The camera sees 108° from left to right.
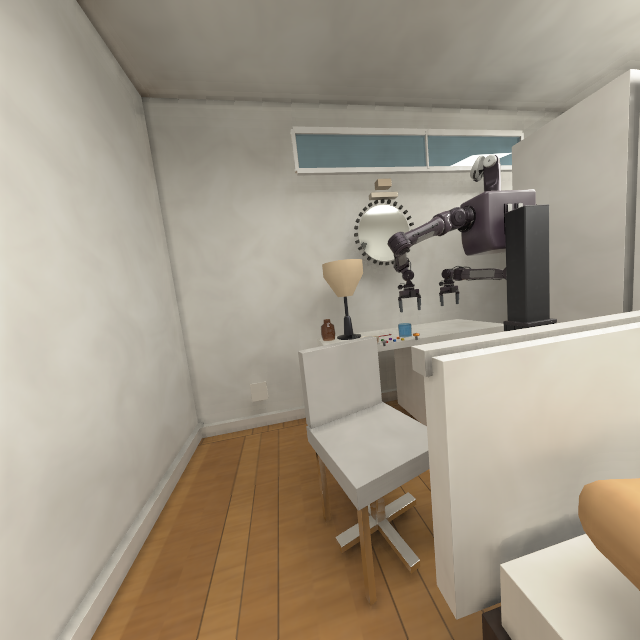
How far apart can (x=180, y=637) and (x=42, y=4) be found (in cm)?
263.9

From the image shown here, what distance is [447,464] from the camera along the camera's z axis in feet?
1.904

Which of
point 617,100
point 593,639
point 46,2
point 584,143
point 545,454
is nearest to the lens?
point 593,639

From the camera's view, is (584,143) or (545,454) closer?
(545,454)

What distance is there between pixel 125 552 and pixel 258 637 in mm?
708

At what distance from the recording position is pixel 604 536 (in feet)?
1.401

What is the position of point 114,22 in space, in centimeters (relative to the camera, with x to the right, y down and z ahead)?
(-120.4, -174.3, 134.2)

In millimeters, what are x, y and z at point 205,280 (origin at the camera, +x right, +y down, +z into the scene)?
(-1009, -348, 2018)

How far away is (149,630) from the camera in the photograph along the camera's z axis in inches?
32.81

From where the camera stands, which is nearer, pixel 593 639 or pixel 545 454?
pixel 593 639

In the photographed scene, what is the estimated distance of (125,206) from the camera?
1.435 metres

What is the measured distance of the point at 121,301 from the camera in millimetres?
1288

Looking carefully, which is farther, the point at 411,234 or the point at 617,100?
the point at 617,100

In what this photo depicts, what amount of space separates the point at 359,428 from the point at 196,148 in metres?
2.448

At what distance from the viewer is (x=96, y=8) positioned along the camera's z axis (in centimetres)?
127.4

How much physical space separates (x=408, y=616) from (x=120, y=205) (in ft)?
7.781

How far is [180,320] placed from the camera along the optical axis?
2009mm

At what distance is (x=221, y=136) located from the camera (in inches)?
76.59

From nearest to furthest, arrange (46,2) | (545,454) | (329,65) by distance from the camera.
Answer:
(545,454), (46,2), (329,65)

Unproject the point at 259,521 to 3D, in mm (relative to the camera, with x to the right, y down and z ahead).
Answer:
(-318, 1058, 1203)

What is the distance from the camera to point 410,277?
53.73 inches

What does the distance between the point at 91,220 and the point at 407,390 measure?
7.664ft

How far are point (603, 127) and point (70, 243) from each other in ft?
9.641
